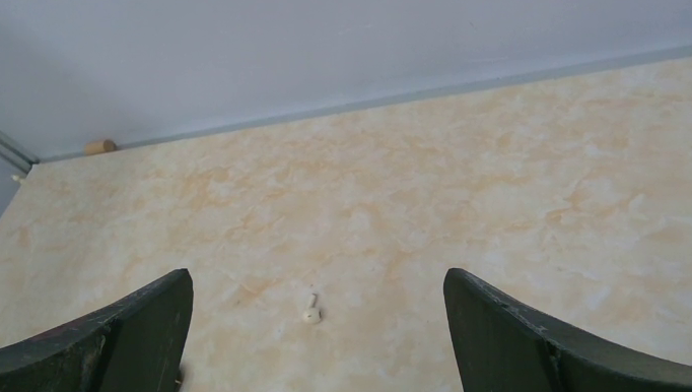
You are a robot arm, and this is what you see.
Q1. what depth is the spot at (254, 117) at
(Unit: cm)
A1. 65.9

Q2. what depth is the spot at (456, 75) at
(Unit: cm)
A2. 55.1

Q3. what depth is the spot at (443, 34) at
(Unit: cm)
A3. 51.0

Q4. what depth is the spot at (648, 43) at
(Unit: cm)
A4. 48.1

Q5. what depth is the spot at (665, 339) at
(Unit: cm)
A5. 31.7

